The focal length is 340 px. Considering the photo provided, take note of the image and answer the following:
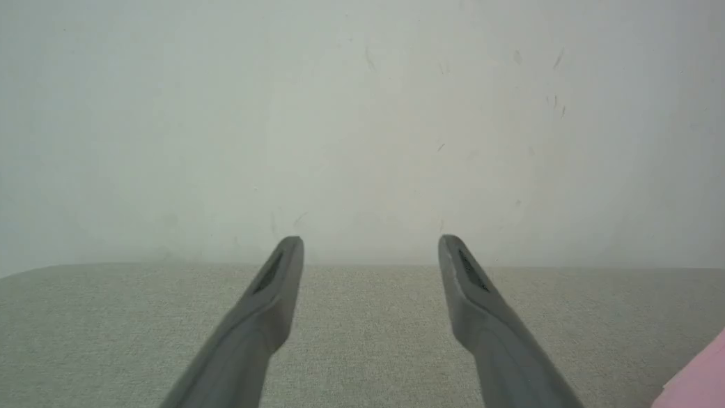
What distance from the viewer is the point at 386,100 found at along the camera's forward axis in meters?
0.465

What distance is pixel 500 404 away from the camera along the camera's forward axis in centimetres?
6.1

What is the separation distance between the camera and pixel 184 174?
482 mm

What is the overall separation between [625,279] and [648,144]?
0.862 feet

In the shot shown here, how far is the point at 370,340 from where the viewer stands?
28.9 cm

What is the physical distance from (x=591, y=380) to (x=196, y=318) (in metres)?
0.328

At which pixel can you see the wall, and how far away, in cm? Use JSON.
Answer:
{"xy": [386, 93], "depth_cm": 46.1}

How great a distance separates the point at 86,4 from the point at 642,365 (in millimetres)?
671

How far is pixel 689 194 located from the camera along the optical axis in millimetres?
594

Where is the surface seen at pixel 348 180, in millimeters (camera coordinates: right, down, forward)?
(-21, -34, 511)

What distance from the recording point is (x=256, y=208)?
0.514 metres

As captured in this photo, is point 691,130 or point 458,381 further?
point 691,130

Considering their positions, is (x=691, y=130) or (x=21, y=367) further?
(x=691, y=130)

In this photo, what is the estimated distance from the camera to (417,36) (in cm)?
43.4

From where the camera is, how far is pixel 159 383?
24.1cm

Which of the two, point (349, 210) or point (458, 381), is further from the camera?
point (349, 210)

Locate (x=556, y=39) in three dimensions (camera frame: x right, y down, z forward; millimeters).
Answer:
(266, -227, 450)

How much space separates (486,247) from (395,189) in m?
0.205
